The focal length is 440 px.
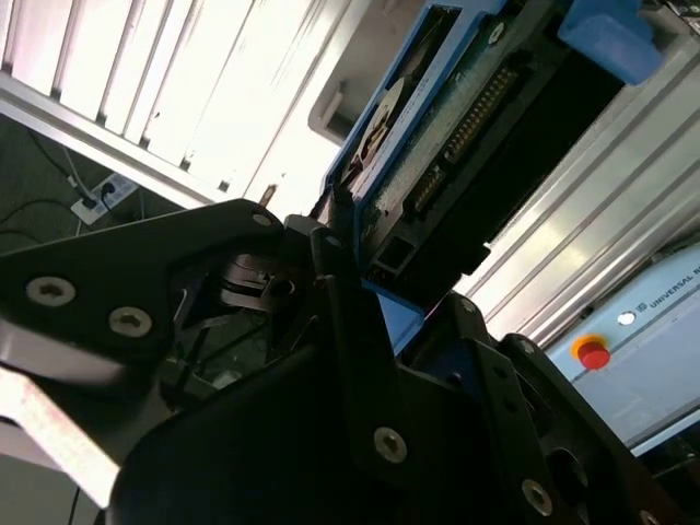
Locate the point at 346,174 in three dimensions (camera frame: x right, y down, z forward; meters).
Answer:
(-0.001, -0.039, 0.196)

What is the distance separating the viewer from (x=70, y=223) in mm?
1382

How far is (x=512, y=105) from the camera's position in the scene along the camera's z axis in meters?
0.101

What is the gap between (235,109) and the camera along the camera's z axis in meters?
0.381

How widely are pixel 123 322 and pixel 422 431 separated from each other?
5.4 cm

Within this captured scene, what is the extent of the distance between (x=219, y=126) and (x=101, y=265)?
34.5 centimetres

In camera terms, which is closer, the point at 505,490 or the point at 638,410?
the point at 505,490

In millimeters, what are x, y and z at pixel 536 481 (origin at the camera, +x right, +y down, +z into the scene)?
(31, 37, 71)

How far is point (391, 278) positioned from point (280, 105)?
298 millimetres

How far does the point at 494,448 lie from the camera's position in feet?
0.245

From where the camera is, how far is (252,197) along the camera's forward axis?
42.1 cm

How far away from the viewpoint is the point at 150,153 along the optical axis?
0.402m

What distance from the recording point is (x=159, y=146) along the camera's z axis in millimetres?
398

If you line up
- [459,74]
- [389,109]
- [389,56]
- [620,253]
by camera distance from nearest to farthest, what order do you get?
[459,74]
[389,109]
[389,56]
[620,253]

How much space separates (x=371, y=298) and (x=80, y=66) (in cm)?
39.5

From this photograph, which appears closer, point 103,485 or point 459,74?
point 103,485

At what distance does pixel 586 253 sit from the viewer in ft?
1.467

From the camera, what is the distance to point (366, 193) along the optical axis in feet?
0.487

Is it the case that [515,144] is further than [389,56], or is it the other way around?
[389,56]

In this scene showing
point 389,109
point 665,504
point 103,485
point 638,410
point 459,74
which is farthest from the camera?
point 638,410

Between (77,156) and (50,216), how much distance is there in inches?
9.63

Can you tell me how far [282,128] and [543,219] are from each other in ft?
0.873

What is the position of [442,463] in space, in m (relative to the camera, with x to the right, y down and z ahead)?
(0.016, 0.034, 0.073)
